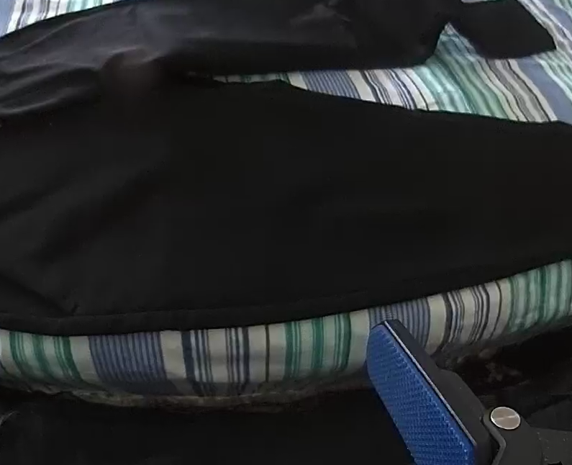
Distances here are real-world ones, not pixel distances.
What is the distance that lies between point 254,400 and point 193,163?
7.91 inches

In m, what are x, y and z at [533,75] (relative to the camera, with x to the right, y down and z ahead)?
(0.349, -0.195, 0.511)

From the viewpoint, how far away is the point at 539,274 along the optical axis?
1.197ft

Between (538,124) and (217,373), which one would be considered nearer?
(217,373)

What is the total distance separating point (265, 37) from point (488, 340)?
0.370m

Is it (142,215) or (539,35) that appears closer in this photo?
(142,215)

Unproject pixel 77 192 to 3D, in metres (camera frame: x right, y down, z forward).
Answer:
(-0.164, -0.031, 0.322)

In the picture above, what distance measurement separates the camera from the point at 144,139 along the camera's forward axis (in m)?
0.352

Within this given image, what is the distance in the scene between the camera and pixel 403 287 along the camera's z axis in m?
0.332

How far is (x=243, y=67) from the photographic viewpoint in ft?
1.353

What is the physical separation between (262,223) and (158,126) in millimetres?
125

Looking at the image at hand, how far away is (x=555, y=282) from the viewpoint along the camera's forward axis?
0.370 m

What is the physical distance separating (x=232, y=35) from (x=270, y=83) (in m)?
0.082

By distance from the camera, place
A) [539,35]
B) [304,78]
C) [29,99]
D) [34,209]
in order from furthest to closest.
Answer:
[539,35] > [304,78] > [29,99] > [34,209]

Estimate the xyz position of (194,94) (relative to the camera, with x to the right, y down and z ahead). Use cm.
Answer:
(-8.0, -12.5, 38.3)

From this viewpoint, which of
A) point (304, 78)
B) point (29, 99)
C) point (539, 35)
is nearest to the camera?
point (29, 99)

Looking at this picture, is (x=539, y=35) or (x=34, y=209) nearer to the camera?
(x=34, y=209)

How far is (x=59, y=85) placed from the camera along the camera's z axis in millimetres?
361

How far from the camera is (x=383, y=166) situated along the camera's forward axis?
381 mm

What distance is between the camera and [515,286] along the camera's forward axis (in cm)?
35.5

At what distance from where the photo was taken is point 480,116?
1.426ft

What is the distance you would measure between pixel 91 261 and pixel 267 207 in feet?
0.454

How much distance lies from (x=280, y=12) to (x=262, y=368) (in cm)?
40.2
